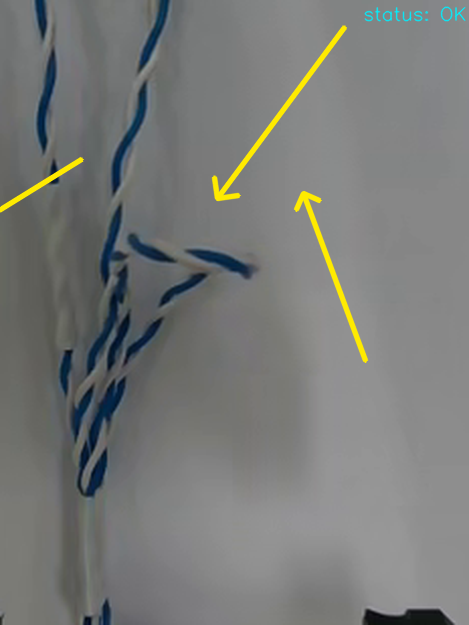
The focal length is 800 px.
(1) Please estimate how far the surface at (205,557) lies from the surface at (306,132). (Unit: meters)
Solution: roughly 0.068 metres
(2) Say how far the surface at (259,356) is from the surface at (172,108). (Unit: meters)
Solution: roughly 0.038 metres
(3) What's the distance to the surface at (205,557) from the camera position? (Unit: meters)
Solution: roughly 0.130 metres
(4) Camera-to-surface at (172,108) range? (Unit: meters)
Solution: roughly 0.104 metres
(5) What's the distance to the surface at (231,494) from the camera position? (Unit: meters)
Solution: roughly 0.127 metres
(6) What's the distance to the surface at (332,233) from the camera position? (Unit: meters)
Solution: roughly 0.114 metres
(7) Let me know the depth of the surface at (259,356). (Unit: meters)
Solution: roughly 0.119 metres
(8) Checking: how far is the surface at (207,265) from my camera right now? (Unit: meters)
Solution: roughly 0.113 metres
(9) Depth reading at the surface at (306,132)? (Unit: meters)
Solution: roughly 0.108 metres
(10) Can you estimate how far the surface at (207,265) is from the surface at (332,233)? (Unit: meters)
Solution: roughly 0.018 metres
